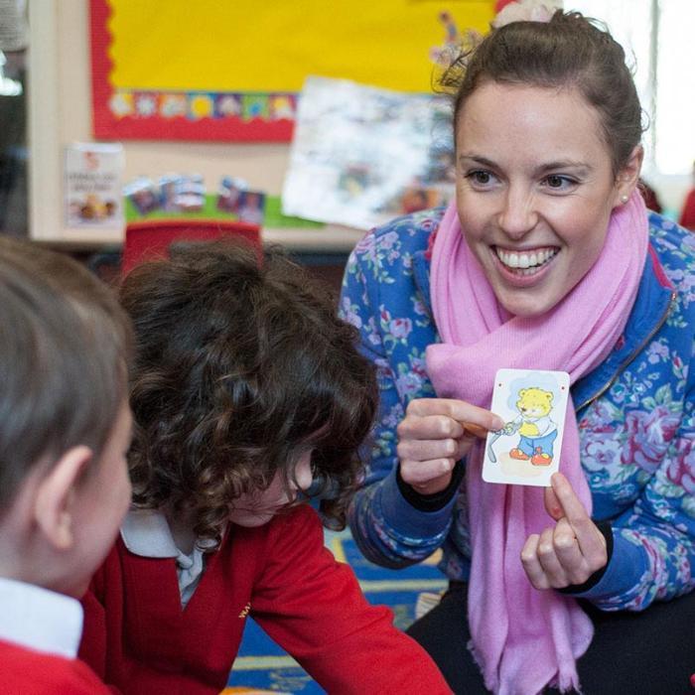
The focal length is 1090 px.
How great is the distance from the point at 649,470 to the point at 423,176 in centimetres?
206

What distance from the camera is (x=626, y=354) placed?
5.13 ft

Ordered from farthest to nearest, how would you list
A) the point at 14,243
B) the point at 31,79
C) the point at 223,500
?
1. the point at 31,79
2. the point at 223,500
3. the point at 14,243

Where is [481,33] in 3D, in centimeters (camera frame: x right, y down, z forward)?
(43, -100, 346)

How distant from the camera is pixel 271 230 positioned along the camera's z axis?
136 inches

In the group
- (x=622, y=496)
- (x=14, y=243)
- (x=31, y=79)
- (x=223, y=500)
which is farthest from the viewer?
(x=31, y=79)

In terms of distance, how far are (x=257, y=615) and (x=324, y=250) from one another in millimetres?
2077

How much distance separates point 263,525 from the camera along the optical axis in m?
1.38

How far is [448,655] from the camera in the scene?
1.63 m

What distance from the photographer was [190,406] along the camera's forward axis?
1.21 metres

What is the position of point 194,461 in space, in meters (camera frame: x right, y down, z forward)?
(-0.17, 0.13, 1.20)

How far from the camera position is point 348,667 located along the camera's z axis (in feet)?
4.35

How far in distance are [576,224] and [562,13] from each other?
1.11 feet

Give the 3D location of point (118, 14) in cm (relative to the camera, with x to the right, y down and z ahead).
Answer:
(-69, -101, 329)

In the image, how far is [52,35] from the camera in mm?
3295

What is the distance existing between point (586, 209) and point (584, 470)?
0.39 meters

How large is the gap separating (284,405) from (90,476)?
1.29ft

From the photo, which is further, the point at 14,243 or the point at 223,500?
the point at 223,500

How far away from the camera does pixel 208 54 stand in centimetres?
336

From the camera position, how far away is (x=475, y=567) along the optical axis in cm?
163

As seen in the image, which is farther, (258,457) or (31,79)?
(31,79)

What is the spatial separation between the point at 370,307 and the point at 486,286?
194mm

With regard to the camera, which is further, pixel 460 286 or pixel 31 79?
pixel 31 79
